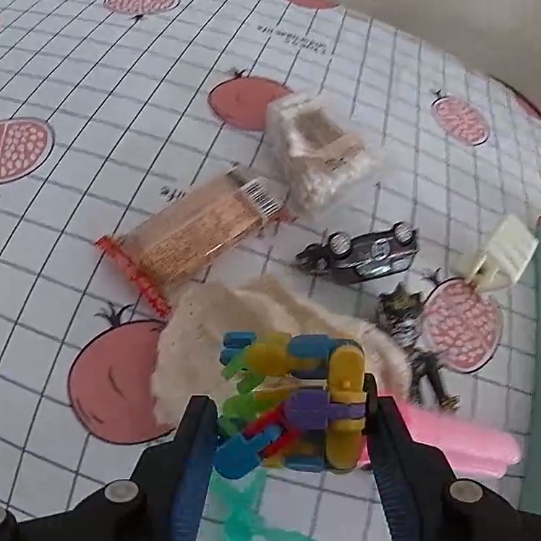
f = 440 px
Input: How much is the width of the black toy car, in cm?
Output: 2.6 centimetres.
